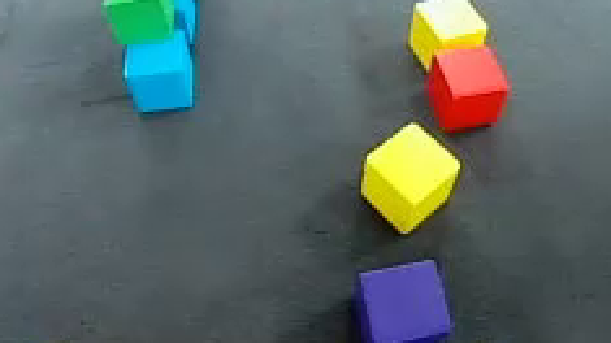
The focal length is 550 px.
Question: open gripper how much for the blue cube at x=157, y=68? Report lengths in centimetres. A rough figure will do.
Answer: about 3cm

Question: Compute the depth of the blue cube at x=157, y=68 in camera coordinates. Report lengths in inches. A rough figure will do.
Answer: about 10in

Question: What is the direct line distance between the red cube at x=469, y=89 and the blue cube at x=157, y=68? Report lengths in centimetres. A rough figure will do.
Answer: about 15cm

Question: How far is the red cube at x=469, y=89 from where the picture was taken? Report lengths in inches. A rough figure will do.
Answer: about 10in

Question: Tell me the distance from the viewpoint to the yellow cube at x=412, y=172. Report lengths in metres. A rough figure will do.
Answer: about 0.22m

